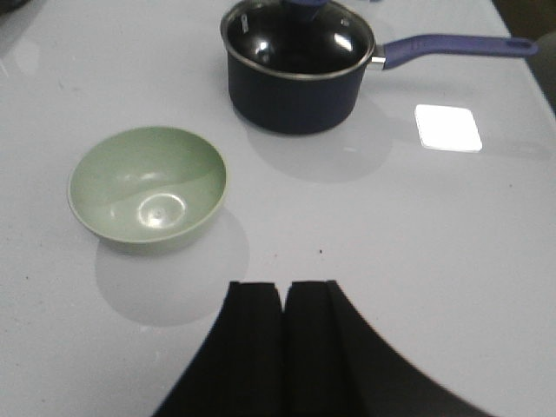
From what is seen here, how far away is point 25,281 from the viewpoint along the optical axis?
367mm

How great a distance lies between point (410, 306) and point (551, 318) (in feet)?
0.415

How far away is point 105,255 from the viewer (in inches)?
15.34

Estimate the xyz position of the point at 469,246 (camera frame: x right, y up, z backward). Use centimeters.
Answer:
(19.2, -4.7, -42.6)

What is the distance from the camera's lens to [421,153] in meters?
0.503

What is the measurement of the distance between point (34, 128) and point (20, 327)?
0.773ft

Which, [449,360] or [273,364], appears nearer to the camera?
[273,364]

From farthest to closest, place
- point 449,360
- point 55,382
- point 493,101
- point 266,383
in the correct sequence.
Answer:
point 493,101 → point 449,360 → point 55,382 → point 266,383

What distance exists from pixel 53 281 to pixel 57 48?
352 millimetres

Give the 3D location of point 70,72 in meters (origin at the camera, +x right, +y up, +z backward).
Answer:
(-0.257, 0.159, -0.543)

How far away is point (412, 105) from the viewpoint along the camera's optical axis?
558 millimetres

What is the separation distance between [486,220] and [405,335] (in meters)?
0.167

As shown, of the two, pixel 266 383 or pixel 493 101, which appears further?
pixel 493 101

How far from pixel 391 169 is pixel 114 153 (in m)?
0.294

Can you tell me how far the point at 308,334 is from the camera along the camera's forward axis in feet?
0.305

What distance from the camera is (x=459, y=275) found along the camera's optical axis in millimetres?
403

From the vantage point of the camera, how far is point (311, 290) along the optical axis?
11.0cm

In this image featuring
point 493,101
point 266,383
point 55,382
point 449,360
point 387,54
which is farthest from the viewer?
point 493,101

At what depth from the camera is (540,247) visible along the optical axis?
0.431m

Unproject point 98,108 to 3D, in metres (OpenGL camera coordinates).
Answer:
(-0.208, 0.106, -0.508)

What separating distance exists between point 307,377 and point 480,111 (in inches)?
22.22

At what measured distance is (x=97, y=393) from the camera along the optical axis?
31.8 centimetres

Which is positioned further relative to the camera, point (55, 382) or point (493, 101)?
point (493, 101)
